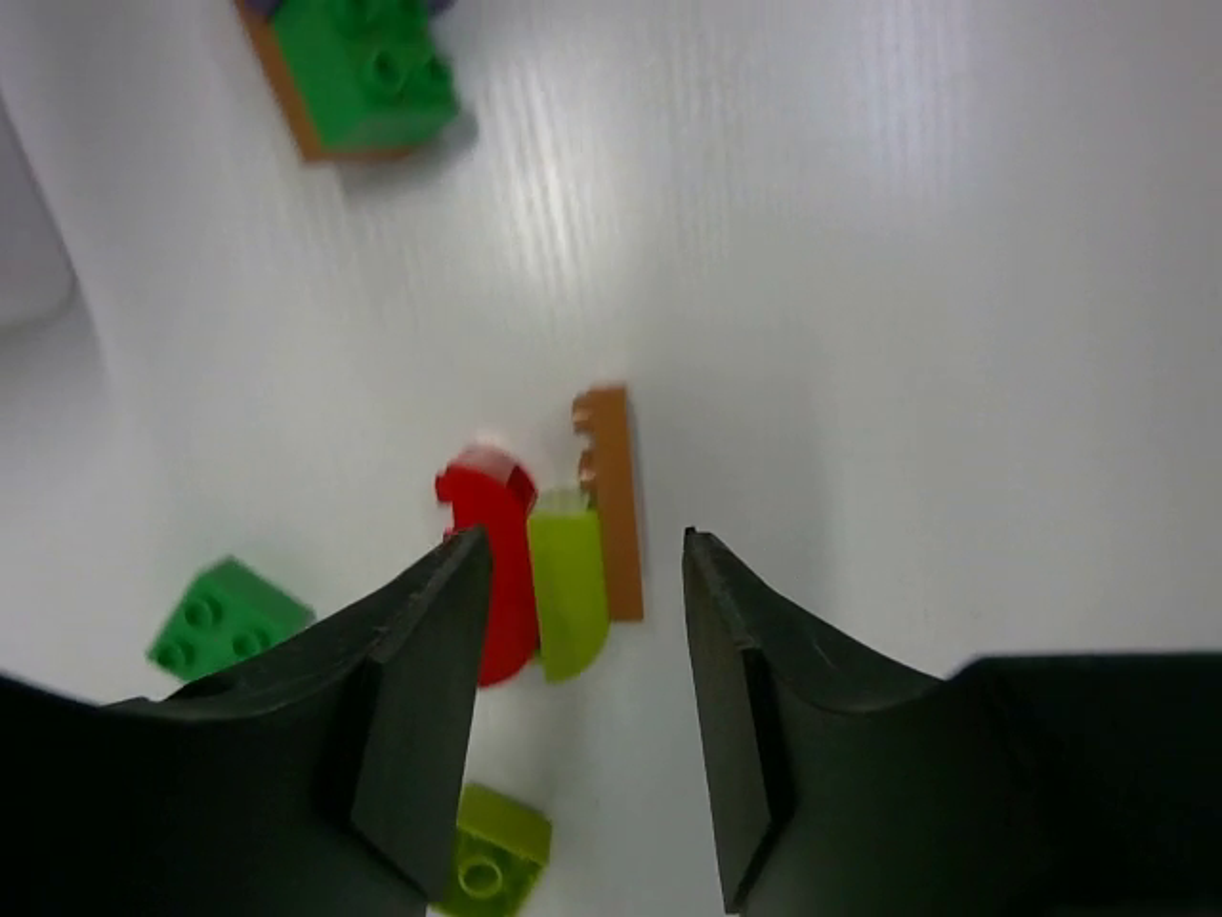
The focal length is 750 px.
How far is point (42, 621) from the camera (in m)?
0.234
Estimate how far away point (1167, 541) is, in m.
0.226
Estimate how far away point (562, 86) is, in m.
0.205
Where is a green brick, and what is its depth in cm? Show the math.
Position in the image: (375, 85)
Edges: (301, 93), (430, 40)
Size in the image = sqrt((430 - 301)**2 + (93 - 40)**2) = 139 px
Physical size ~ 3.4 cm
Distance = focal length * physical size / size in the image = 750 * 3.4 / 139 = 18.3 cm
